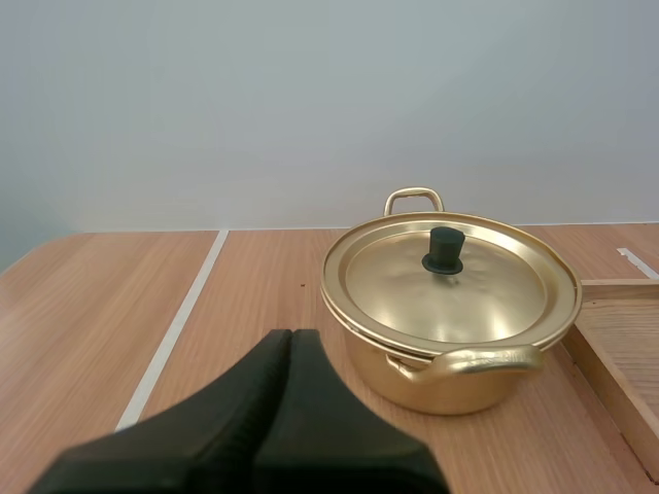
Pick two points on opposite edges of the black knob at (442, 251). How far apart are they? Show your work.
Actual size ≈ 3.2 cm
Opposite edges: (441, 274), (445, 227)
Apparent size = √((445 − 441)² + (274 − 227)²) = 47 px
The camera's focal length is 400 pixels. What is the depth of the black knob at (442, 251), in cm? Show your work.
Depth = focal length × actual size ÷ apparent size = 400 × 3.2 ÷ 47 = 27.2 cm
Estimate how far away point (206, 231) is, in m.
0.495
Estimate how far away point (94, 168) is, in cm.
45.3
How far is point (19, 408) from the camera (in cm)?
27.0
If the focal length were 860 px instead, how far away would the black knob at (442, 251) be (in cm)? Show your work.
Depth = focal length × actual size ÷ apparent size = 860 × 3.2 ÷ 47 = 58.6 cm
